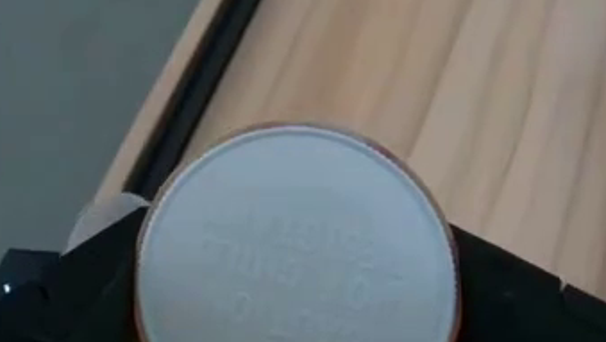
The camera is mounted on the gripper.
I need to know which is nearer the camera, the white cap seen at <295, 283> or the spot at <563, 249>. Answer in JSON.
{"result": "white cap seen at <295, 283>"}
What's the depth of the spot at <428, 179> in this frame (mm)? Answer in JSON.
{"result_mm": 359}
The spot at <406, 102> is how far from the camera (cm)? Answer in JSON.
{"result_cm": 37.4}
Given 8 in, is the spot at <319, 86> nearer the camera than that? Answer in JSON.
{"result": false}
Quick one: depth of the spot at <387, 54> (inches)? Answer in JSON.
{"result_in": 15.1}
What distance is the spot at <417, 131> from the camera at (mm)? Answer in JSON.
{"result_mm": 368}
